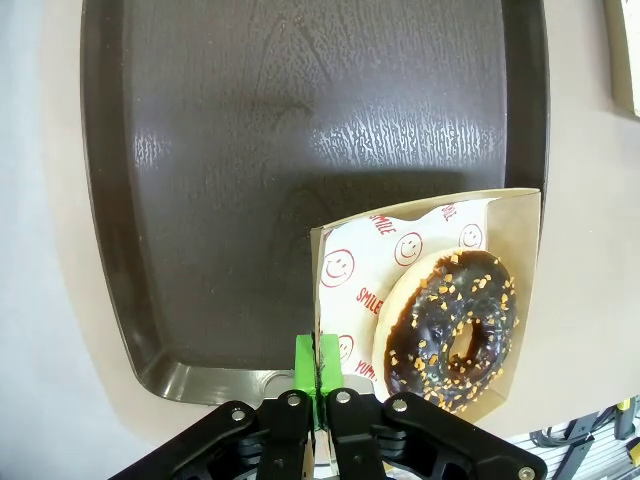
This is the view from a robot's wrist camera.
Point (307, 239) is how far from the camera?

0.230 metres

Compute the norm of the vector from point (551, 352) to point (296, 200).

0.257 metres

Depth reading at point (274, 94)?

0.201 metres

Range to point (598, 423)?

0.510 metres

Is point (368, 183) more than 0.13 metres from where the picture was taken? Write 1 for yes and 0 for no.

1

